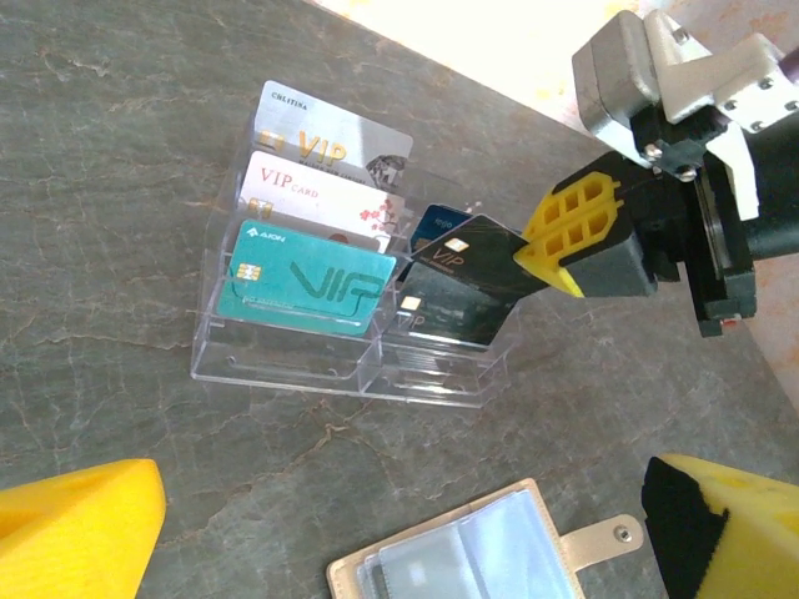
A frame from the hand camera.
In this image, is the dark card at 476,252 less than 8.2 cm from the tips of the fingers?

No.

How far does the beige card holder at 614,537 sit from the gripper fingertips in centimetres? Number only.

29.4

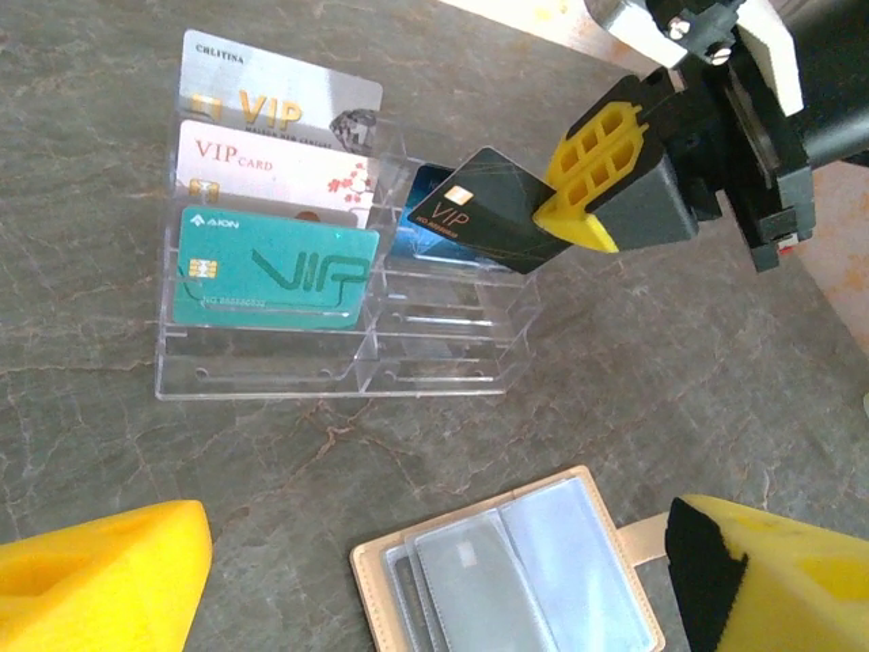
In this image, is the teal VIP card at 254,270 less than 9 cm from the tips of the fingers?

No.

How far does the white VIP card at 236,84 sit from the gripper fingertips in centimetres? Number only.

20.4

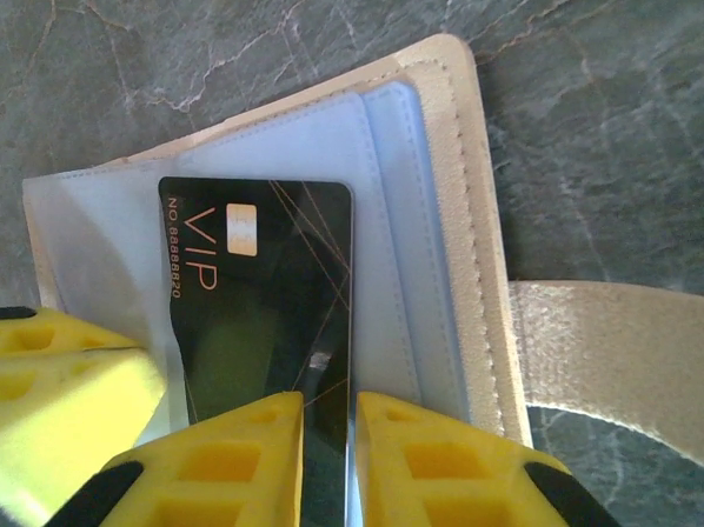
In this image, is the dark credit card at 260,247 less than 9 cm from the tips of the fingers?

Yes.

